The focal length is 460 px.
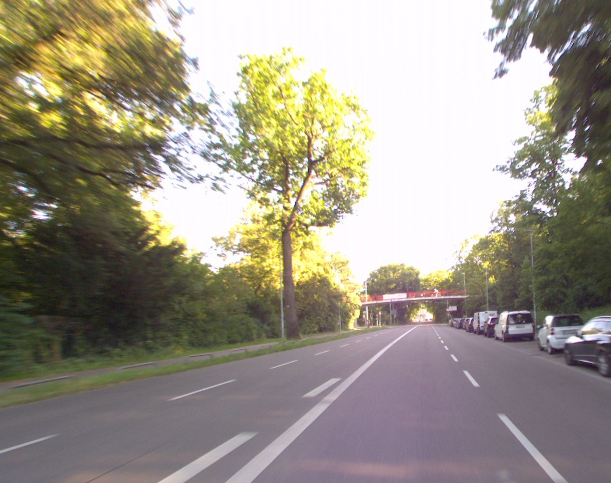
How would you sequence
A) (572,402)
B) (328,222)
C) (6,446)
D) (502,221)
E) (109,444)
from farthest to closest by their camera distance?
(502,221), (328,222), (572,402), (6,446), (109,444)

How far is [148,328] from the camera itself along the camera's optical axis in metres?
24.3

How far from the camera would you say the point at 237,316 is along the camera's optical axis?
35642 mm

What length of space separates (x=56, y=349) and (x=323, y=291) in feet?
131

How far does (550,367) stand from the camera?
1220 cm

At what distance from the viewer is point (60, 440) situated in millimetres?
6610

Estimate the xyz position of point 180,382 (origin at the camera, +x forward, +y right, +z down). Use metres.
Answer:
(12.63, -3.18, 3.70)

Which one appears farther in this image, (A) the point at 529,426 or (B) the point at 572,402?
(B) the point at 572,402

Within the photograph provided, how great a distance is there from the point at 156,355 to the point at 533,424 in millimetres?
21465

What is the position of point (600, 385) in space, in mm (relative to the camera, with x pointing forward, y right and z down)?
(8628, 6340, 2992)

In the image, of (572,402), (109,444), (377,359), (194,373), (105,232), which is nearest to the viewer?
(109,444)

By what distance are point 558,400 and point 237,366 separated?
11.7 m

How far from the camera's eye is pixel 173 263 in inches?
927

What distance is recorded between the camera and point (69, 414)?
8.59m

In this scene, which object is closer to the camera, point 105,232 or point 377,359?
point 377,359

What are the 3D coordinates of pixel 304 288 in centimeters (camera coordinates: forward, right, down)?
(4707, 10, 474)

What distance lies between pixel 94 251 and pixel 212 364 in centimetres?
658

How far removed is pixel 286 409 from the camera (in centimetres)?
772

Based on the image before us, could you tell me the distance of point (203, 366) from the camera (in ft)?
57.5

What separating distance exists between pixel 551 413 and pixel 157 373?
475 inches

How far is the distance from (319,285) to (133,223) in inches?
1143

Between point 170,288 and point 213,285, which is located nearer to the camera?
point 170,288

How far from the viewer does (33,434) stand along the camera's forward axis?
23.5ft
